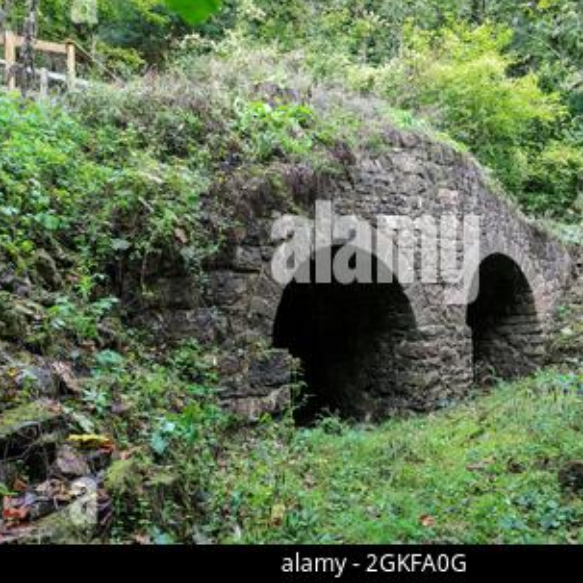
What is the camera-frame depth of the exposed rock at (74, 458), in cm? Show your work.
Edge pixels: (53, 464), (88, 464)
True size across the view ≈ 16.3 cm
Size in pixels = 88 − 53 = 35 px
Focal length ≈ 640 px
Distance from the camera = focal length × true size / size in pixels = 640 × 16.3 / 35 = 298.1 cm
